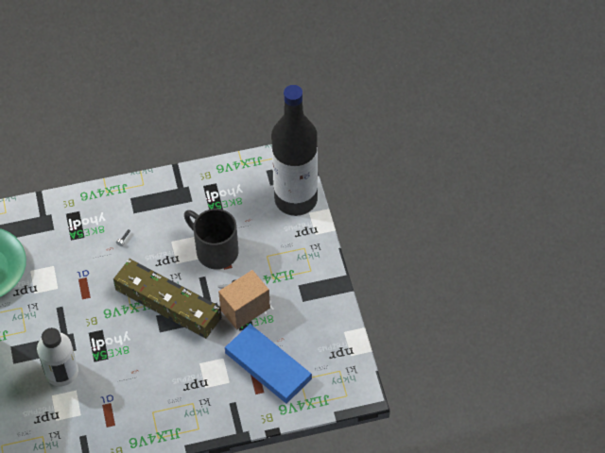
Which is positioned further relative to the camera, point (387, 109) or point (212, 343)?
point (387, 109)

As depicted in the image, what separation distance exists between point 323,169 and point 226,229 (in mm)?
1178

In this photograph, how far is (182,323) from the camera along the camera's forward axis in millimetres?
2578

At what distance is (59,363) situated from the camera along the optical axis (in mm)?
2468

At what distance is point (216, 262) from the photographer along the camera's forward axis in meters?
2.631

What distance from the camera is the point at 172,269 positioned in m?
2.650

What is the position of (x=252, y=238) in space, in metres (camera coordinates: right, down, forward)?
(-0.086, 0.020, 2.682)

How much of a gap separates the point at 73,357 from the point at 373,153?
150.7 centimetres

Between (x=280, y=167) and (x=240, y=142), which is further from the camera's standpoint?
(x=240, y=142)

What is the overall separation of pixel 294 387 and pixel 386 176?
1.377 metres

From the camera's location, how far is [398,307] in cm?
360.5

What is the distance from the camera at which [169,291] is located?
8.472 feet

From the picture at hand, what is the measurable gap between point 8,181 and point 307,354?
148.5 centimetres

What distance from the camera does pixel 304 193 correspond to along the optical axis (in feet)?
8.712

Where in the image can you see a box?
[167, 298]

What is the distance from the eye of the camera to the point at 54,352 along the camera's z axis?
8.049 ft

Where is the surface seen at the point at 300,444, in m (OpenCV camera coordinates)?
(-0.005, 0.481, 3.418)

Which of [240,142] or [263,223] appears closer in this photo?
[263,223]
